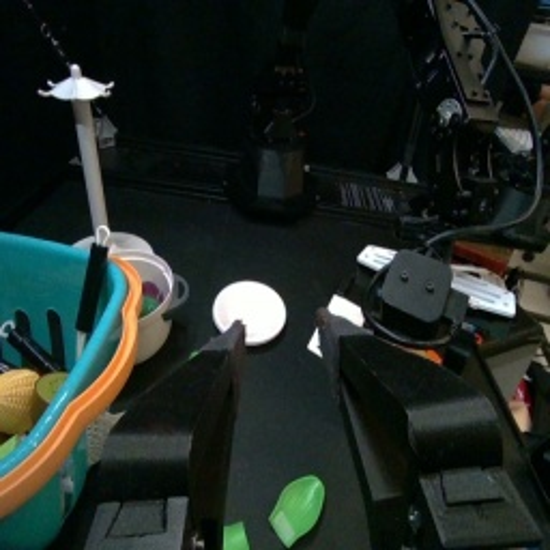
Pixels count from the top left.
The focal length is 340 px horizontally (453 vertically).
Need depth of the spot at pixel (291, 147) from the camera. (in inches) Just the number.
25.5

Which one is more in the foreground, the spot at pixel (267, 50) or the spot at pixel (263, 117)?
spot at pixel (263, 117)

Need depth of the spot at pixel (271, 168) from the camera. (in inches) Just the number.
25.7

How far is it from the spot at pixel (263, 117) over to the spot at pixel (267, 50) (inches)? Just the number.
11.1

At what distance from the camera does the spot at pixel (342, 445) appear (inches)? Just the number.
14.7

